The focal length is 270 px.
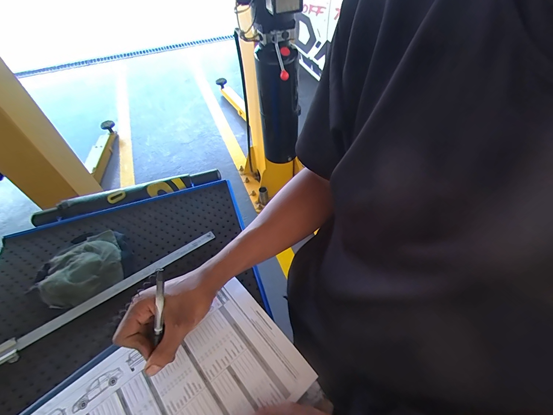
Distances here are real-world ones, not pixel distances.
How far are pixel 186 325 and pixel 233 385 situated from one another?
0.340 feet

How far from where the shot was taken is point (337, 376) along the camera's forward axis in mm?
401

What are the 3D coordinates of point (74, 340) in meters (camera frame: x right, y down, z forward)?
(-0.310, 0.204, 0.409)

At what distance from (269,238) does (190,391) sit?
225mm

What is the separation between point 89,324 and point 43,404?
0.106 meters

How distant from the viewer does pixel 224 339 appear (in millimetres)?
385

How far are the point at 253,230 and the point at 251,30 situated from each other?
0.860 m

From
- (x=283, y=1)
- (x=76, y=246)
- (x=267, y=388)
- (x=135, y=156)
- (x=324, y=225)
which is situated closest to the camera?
(x=267, y=388)

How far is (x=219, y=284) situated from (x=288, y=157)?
99.3cm

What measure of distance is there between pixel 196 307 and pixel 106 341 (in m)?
0.181

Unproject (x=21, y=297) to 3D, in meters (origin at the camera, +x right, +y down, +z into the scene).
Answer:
(-0.434, 0.153, 0.453)

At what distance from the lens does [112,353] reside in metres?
0.372

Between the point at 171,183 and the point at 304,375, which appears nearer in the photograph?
the point at 304,375

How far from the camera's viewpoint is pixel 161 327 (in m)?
0.333

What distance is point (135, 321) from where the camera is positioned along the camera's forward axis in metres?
0.323

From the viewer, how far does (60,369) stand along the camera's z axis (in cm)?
38.8

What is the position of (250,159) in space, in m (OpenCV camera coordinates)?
(-0.180, -0.327, 1.830)

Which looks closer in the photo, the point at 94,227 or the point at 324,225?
the point at 324,225

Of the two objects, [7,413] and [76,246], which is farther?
[76,246]

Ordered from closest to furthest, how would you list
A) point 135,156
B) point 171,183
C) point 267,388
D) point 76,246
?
point 267,388 → point 76,246 → point 171,183 → point 135,156

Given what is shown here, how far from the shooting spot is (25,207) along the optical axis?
2117 mm

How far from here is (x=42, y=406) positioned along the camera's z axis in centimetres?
33.3

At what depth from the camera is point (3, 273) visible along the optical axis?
496 mm
